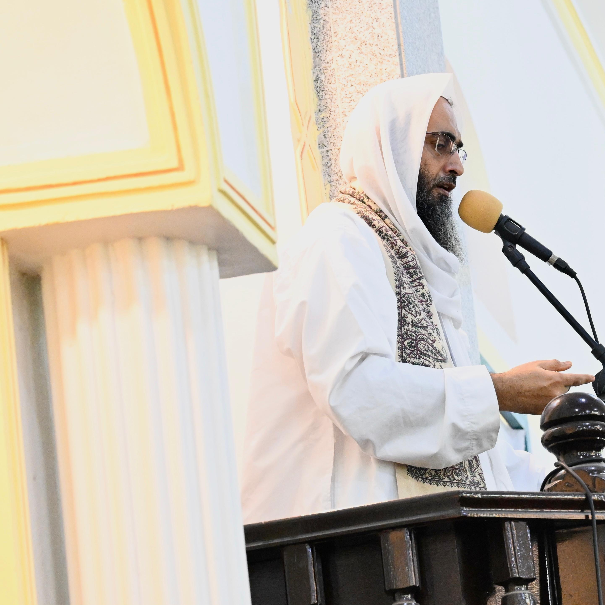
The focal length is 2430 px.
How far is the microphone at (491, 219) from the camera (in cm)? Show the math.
Edges: (459, 213), (575, 272)
Actual span parallel to the image plane ≈ 36.8 cm
Span in pixels = √((575 - 459)² + (272 - 213)²) = 130 px
Distance = focal length × actual span / span in pixels = 2430 × 36.8 / 130 = 687.9 cm
